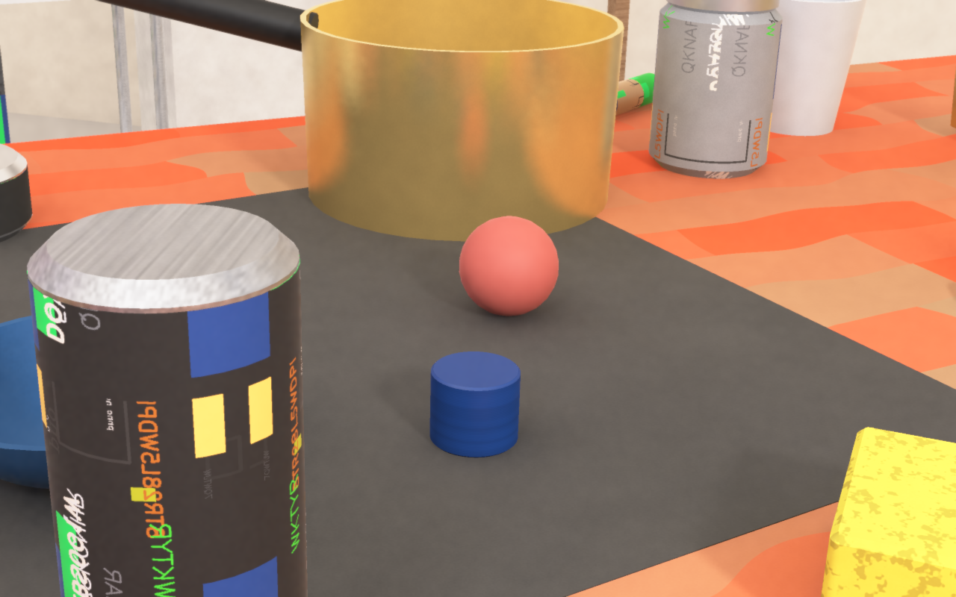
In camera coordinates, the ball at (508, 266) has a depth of 55.7 cm.
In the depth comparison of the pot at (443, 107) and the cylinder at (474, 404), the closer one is the cylinder.
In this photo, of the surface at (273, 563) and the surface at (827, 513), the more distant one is the surface at (827, 513).
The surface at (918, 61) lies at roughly 111.2 cm from the camera.
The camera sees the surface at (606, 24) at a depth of 73.4 cm.
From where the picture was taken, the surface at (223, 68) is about 193.2 cm away.
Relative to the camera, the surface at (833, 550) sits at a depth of 35.8 cm.
